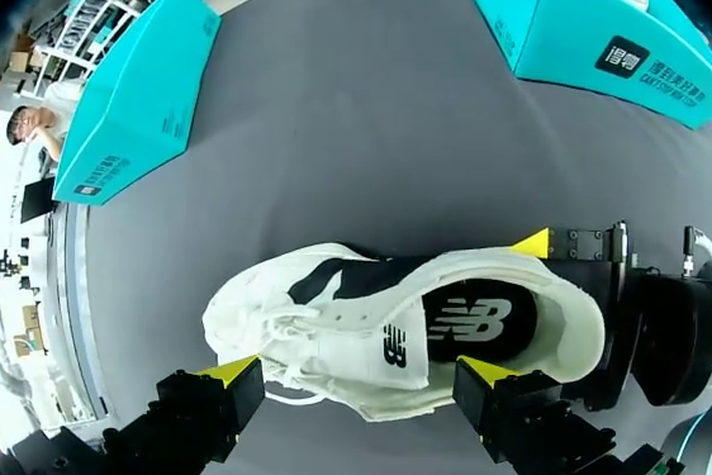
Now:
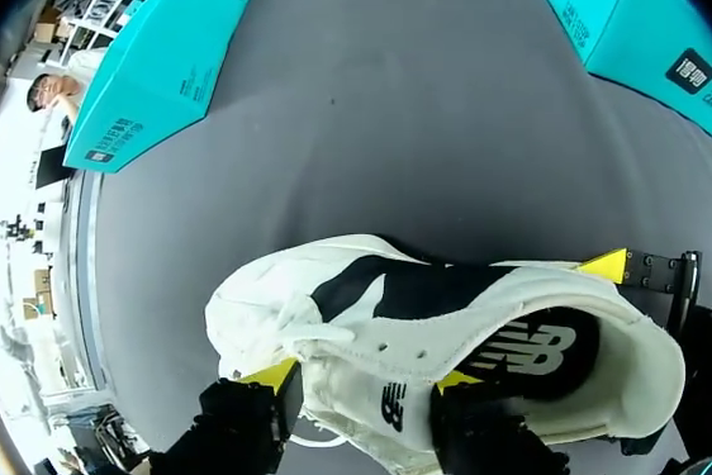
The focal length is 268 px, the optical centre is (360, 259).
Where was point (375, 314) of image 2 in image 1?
[334, 297]
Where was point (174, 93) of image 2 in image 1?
[157, 131]
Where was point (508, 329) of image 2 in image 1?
[450, 306]
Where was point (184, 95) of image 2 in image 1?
[166, 132]
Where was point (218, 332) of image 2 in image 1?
[215, 334]
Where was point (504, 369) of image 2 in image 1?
[452, 338]
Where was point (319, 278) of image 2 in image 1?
[294, 278]
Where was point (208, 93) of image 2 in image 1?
[186, 128]
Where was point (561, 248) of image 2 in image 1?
[497, 236]
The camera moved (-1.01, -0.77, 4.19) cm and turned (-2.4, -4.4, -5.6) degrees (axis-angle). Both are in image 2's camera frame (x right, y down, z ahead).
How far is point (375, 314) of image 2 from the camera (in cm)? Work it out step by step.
In image 1: (334, 297)
Lens distortion: small
Without the rotation = (334, 297) rotated by (2.4, 4.4, 5.6) degrees = (352, 284)
Shift in y = 284 - 314 = -30 px
Pixels from centre = 284 - 259 = 25 px
Depth = (focal length · move down - pixels from centre · move ahead) / shift = (268 · (-0.77) - 25 · 4.19) / (-30) = (-206.36 - 104.75) / (-30) = -311.11 / (-30) = 10.4 cm
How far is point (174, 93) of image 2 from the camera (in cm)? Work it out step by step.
In image 1: (157, 131)
Lens distortion: too large to triangulate
Estimated depth ≈ 19.5 cm
